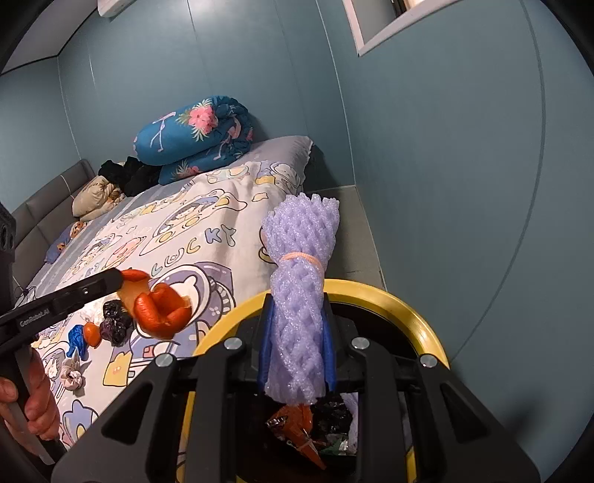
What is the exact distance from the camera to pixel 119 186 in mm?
1516

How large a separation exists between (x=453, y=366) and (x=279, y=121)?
1592mm

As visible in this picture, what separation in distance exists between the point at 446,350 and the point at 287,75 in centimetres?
160.6

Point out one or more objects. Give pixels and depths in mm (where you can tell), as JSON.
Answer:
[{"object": "purple foam net", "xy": [300, 298]}, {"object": "bed", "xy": [207, 261], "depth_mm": 416}]

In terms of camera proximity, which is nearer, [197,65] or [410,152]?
[410,152]

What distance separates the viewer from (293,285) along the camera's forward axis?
10.5 centimetres

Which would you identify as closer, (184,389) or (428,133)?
(184,389)

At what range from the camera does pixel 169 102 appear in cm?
132.0

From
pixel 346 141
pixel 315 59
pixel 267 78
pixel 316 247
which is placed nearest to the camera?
pixel 316 247

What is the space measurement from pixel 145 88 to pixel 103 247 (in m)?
1.430

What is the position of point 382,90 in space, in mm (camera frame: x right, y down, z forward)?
(217, -382, 457)

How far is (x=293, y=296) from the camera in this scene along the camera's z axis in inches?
3.97

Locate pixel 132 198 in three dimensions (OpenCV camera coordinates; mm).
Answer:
(-1269, -328, 1411)

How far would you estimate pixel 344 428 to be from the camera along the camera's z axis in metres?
0.279

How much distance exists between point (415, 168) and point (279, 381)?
43.9cm

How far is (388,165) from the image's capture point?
2.015 feet

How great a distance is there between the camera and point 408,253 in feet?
1.770

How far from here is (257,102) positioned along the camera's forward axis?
4.402 feet
